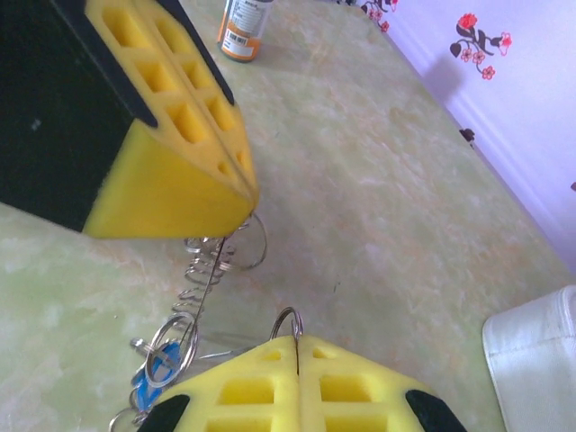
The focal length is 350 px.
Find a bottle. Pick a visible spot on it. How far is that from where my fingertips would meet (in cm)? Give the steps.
Where the fingertips would meet: at (297, 353), depth ≈ 9.3 cm
Bottle: at (245, 18), depth ≈ 41.3 cm
Ahead = object depth - fingertip depth = 41.3 - 9.3 = 32.0 cm
Right of the fingertips ≈ -5.5 cm
Down from the fingertips ≈ -27.1 cm
Distance = √(ahead² + right² + down²) = √(32.0² + (-5.5)² + (-27.1)²) = 42.3 cm
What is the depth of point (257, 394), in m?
0.073
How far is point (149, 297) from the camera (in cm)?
26.9
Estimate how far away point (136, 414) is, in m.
0.228
